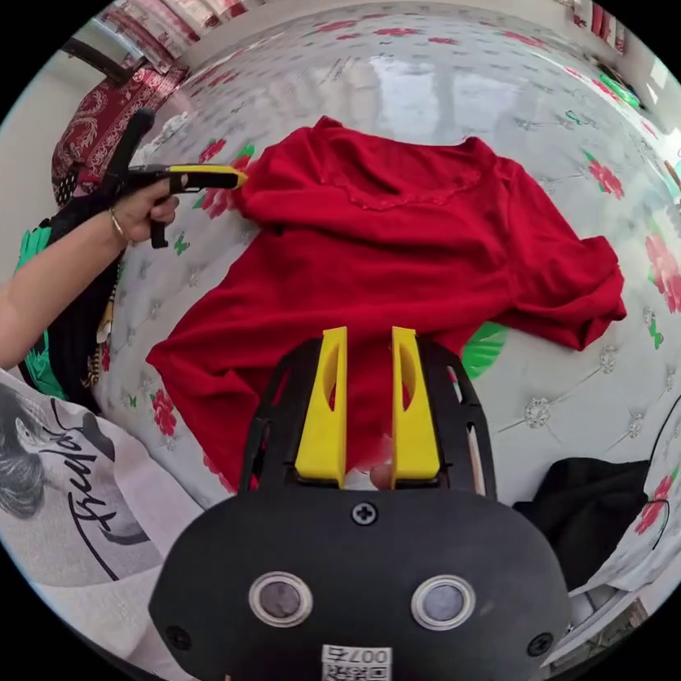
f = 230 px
Q1. Given the spot at pixel (x=509, y=428) and the spot at pixel (x=220, y=258), return the one closer to the camera.
A1. spot at pixel (x=509, y=428)

Q2. What's the z-distance of the spot at pixel (x=497, y=427) from the camera, in cm? Leave out the unit.
A2. 25.1

Q3. Guess how far the spot at pixel (x=390, y=190) is from the lens. I need it in cm. Leave out the unit.
A3. 30.8

Q4. Tell me the distance from the viewpoint to the spot at pixel (x=511, y=430). I need it in cm. Leave out the unit.
A4. 24.4

Q5. Could you check which is nearer to the camera, the spot at pixel (x=238, y=154) or the spot at pixel (x=550, y=264)?
A5. spot at pixel (x=550, y=264)

Q6. Give the 3D distance separating the spot at pixel (x=238, y=154) and the spot at pixel (x=509, y=428). I need it in cm. Leave out the unit.
A6. 80.5

Q7. what's the real distance the spot at pixel (x=550, y=264) to the spot at pixel (x=511, y=430)
I need it in cm. Leave out the unit.
A7. 23.6

